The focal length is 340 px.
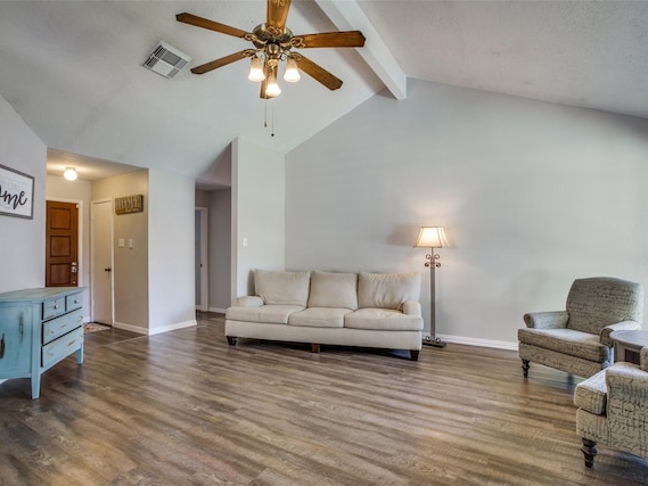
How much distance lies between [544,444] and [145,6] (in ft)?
13.5

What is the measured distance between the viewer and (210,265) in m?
6.38

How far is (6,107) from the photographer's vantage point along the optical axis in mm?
3008

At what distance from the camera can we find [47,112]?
329 centimetres

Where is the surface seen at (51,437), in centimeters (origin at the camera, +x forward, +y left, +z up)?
(213, 170, -122)

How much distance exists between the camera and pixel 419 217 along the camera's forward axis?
448 centimetres

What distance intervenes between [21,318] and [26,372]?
1.41ft

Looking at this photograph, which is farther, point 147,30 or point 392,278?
point 392,278

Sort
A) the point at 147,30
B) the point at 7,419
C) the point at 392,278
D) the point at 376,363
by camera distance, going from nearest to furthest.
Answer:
the point at 7,419
the point at 147,30
the point at 376,363
the point at 392,278

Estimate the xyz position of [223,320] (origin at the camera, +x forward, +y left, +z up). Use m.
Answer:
(5.60, 1.65, -1.27)

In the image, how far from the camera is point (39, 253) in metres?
3.54

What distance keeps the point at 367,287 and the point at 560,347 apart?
6.95ft

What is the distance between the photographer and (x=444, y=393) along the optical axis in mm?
2783

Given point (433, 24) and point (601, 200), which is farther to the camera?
point (601, 200)

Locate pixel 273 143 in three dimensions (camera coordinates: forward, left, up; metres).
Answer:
(5.09, 0.75, 1.47)

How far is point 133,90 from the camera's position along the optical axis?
3.40 metres

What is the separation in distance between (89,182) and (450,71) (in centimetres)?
551

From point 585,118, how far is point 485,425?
3309 millimetres

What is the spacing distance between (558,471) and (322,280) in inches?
122

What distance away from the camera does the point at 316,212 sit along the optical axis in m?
5.20

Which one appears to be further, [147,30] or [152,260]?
[152,260]

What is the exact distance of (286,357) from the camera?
12.2ft

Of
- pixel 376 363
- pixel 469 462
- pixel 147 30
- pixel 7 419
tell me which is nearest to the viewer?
pixel 469 462
